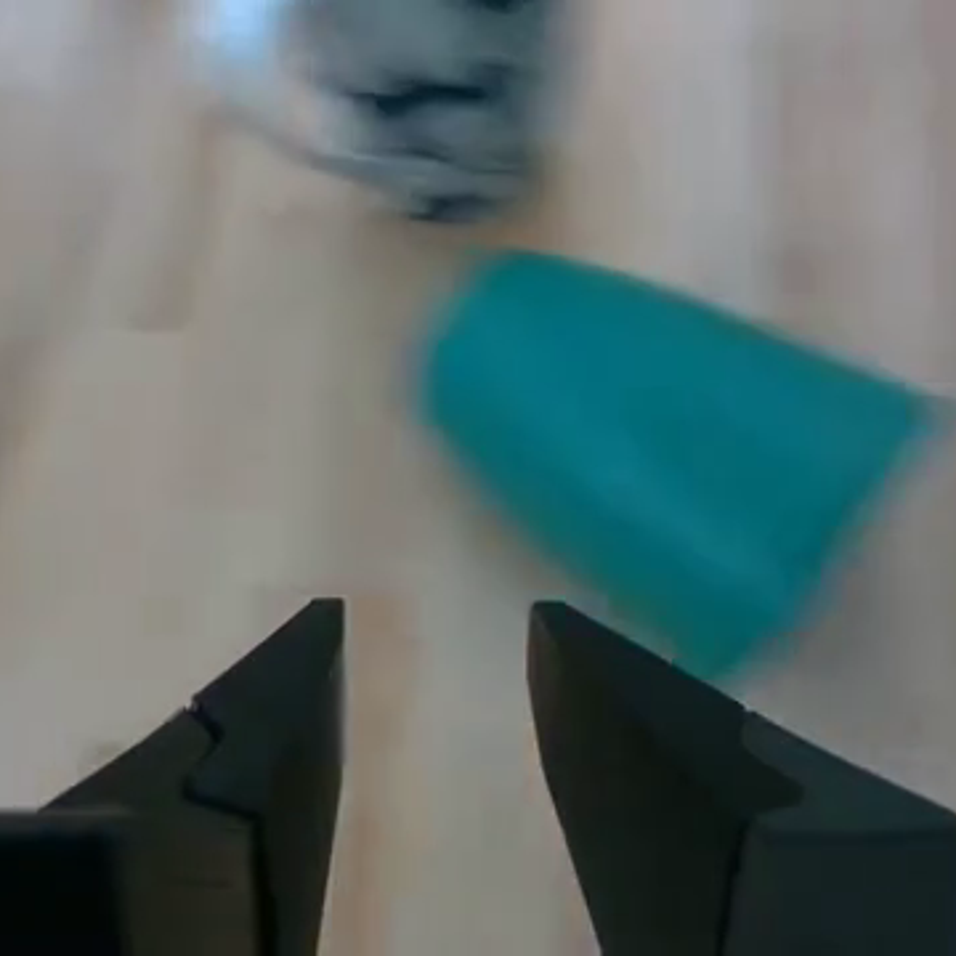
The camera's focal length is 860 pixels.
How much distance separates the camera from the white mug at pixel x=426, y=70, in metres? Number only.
0.201
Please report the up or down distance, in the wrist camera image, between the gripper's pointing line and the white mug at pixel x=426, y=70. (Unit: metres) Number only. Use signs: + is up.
0.078
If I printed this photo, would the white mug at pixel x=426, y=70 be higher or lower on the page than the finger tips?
higher
